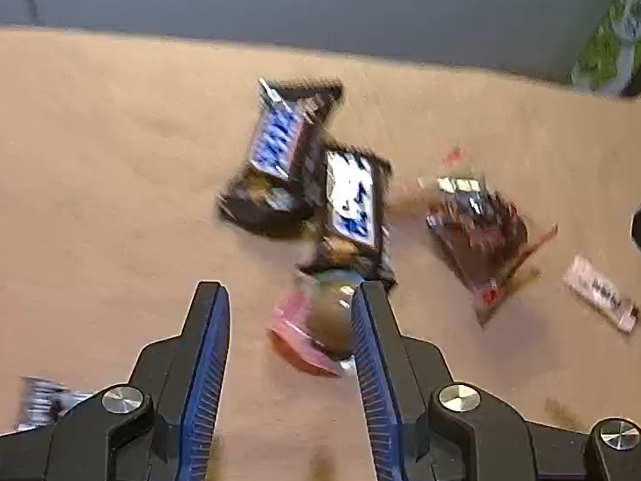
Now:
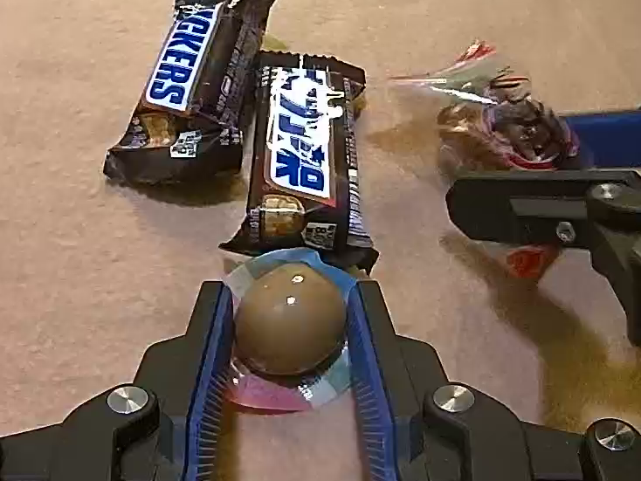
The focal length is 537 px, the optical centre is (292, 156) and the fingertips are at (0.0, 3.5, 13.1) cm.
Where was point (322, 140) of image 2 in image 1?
[366, 206]
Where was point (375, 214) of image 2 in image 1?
[394, 256]
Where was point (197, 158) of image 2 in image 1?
[290, 211]
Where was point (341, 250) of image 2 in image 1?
[376, 276]
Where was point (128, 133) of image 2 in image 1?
[236, 186]
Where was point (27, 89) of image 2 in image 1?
[149, 139]
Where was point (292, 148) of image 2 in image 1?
[346, 209]
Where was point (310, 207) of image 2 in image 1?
[359, 247]
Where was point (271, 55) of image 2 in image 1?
[331, 144]
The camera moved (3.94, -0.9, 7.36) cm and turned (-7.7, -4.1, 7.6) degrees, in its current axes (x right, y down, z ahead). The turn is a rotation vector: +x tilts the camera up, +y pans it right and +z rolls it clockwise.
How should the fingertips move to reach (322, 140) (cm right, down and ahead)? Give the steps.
Match in image 1: (366, 206)
Lens distortion: small
Without the rotation = (366, 206) rotated by (7.7, 4.1, -7.6) degrees = (407, 121)
Parallax in x = 407 - 322 = 85 px
Pixels from centre = 407 - 292 = 115 px
Depth = (focal length * move right - pixels from centre * move ahead) / parallax = (537 * 3.94 - 115 * 7.36) / 85 = (2115.78 - 846.4) / 85 = 1269.38 / 85 = 14.9 cm
Right of the camera = (x - centre x) * depth / focal length = (322 - 292) * 14.9 / 537 = 0.8 cm
Down from the camera = (y - centre y) * depth / focal length = (140 - 156) * 14.9 / 537 = -0.4 cm
Offset = (right, down, depth) - fingertips = (0.8, -0.4, 14.9) - (0.0, 3.5, 13.1) = (0.8, -3.9, 1.8) cm
Between the fingers? no
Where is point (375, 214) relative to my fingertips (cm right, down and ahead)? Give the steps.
Match in image 1: (394, 256)
Lens distortion: small
Without the rotation = (394, 256) rotated by (7.7, 4.1, -7.6) degrees = (440, 167)
Parallax in x = 440 - 375 = 65 px
Pixels from centre = 440 - 292 = 148 px
Depth = (focal length * move right - pixels from centre * move ahead) / parallax = (537 * 3.94 - 148 * 7.36) / 65 = (2115.78 - 1089.28) / 65 = 1026.5 / 65 = 15.8 cm
Right of the camera = (x - centre x) * depth / focal length = (375 - 292) * 15.8 / 537 = 2.4 cm
Down from the camera = (y - centre y) * depth / focal length = (214 - 156) * 15.8 / 537 = 1.7 cm
Offset = (right, down, depth) - fingertips = (2.4, 1.7, 15.8) - (0.0, 3.5, 13.1) = (2.4, -1.8, 2.7) cm
Between the fingers? no
